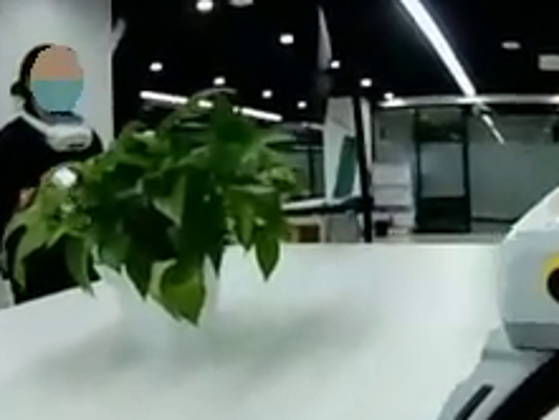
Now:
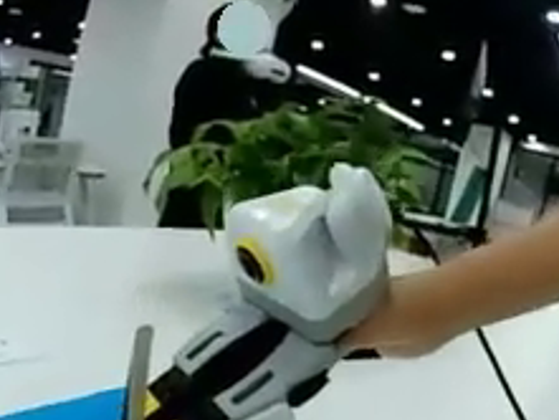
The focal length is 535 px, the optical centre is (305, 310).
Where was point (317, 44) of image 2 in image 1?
[156, 65]
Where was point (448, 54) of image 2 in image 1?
[287, 37]
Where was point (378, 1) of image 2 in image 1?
[205, 5]
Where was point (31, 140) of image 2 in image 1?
out of view
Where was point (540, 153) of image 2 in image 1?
[400, 107]
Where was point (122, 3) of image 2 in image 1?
out of view
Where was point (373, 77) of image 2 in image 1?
[219, 82]
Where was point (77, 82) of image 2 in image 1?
out of view
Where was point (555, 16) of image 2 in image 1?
out of view
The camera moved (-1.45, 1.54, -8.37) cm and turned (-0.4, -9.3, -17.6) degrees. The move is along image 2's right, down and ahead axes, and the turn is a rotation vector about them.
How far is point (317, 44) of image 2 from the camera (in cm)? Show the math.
Match in image 1: (156, 65)
Lens distortion: too large to triangulate
Depth by eye ≈ 495.7 cm
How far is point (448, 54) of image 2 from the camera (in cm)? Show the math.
Match in image 1: (287, 37)
Lens distortion: too large to triangulate
Depth by eye ≈ 479.0 cm
